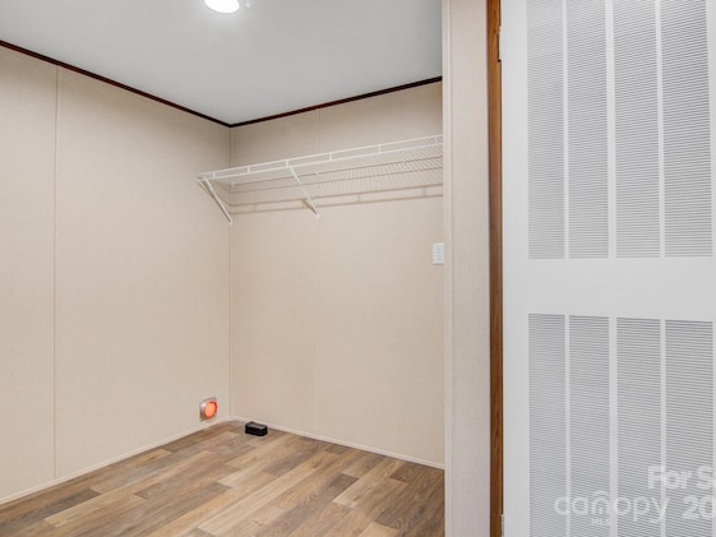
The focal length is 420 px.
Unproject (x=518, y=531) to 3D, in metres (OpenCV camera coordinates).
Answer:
(0.55, 0.90, 1.40)

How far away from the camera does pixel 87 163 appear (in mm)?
2578

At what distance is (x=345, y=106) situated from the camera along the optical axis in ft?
9.58

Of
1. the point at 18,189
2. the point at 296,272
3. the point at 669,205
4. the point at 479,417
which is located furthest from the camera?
the point at 296,272

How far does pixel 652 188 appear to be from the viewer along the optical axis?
4.01ft

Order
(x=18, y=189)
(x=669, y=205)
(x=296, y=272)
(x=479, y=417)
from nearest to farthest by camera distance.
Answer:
1. (x=669, y=205)
2. (x=479, y=417)
3. (x=18, y=189)
4. (x=296, y=272)

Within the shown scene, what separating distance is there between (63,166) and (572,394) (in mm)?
2829

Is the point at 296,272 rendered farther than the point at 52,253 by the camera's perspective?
Yes

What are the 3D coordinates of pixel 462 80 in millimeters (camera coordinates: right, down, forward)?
(387, -692, 1527)

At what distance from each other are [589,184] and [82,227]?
268 cm

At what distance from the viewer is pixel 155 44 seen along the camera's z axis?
7.26 feet

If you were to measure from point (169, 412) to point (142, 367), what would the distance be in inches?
16.0

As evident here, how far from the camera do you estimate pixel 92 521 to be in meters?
2.05

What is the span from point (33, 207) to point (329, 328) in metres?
1.85

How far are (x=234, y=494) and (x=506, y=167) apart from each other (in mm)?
2141

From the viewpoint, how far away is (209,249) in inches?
130

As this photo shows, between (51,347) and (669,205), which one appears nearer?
(669,205)

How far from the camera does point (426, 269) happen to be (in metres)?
2.58

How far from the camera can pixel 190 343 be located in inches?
124

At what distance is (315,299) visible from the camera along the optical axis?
3.02 m

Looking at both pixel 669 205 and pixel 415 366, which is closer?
pixel 669 205

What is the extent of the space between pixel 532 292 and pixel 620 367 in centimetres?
34

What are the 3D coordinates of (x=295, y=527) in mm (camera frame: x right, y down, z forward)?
(-292, 1219, 1971)
